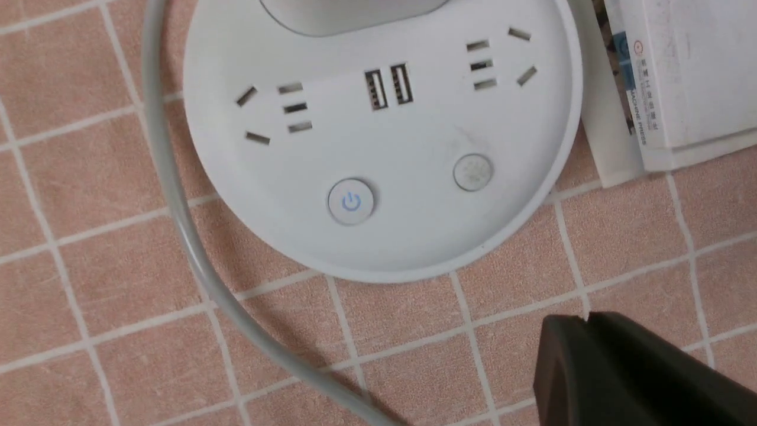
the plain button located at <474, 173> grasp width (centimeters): 1.4
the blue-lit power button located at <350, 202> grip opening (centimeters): 1.5
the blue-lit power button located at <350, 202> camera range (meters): 0.178
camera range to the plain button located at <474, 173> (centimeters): 18.1
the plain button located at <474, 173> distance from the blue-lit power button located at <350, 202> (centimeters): 4.3
